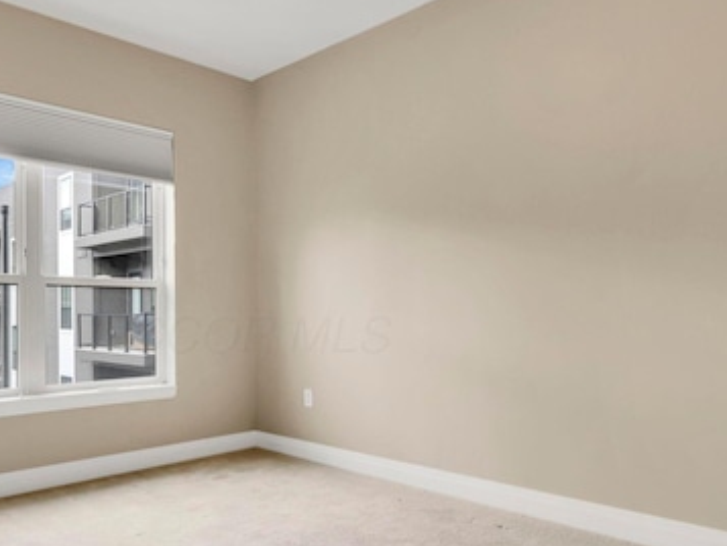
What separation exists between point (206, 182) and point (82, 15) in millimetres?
1266

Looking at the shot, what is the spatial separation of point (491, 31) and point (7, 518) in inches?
136

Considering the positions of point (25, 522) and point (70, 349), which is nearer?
point (25, 522)

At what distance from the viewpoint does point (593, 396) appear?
10.1ft

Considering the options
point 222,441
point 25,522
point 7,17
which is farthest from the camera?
point 222,441

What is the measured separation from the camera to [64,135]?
11.6 feet

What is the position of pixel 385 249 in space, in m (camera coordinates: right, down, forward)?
(0.11, -0.13, 3.88)

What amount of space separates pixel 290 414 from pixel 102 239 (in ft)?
5.71

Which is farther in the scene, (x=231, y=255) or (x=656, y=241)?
(x=231, y=255)

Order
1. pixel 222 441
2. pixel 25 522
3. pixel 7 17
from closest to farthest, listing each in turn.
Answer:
pixel 25 522 < pixel 7 17 < pixel 222 441

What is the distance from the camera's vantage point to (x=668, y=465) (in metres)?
2.86

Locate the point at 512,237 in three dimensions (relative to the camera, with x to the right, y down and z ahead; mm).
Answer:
(724, -166, 3386)

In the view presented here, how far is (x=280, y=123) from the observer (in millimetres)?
4504

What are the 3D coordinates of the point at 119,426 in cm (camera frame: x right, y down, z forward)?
(-152, 95, 366)

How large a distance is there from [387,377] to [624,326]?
4.38 ft

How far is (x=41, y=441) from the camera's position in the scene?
10.8 feet

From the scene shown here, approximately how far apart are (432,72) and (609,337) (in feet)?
5.68

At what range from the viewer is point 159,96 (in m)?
4.04

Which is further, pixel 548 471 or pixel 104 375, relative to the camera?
pixel 104 375

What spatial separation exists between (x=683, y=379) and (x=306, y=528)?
68.7 inches

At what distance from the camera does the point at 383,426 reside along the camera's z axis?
12.5 feet

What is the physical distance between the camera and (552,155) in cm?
328

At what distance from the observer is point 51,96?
346 centimetres
